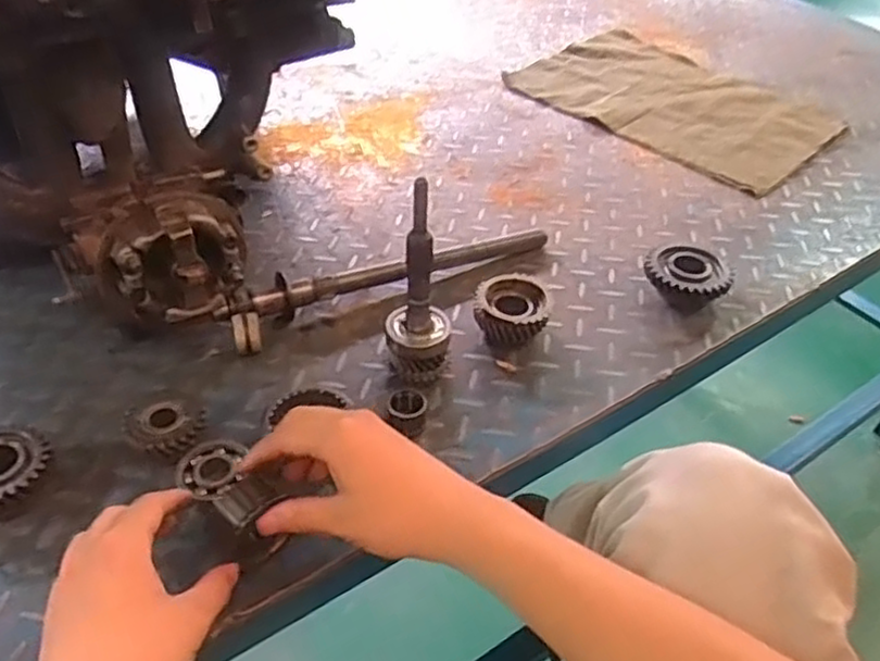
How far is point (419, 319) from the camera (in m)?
0.55
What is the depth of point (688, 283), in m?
0.70
